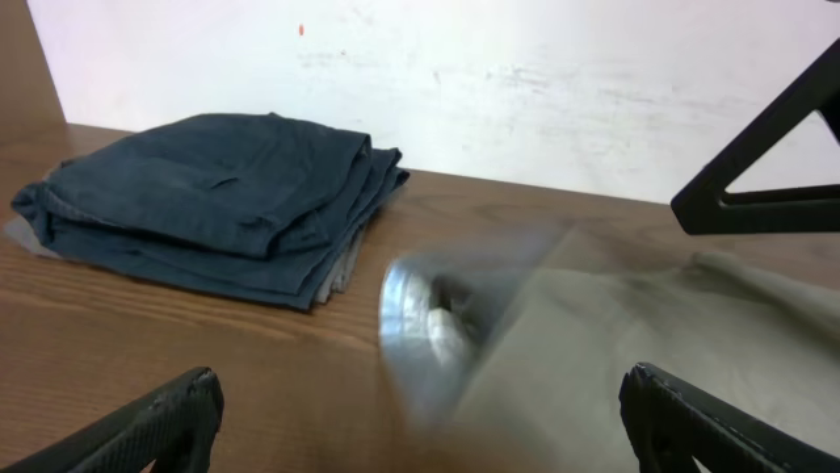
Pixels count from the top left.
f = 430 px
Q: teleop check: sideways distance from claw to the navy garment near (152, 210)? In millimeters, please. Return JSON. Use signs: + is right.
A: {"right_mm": -221}
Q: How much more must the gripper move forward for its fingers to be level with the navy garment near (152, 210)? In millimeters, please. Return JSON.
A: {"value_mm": 249}
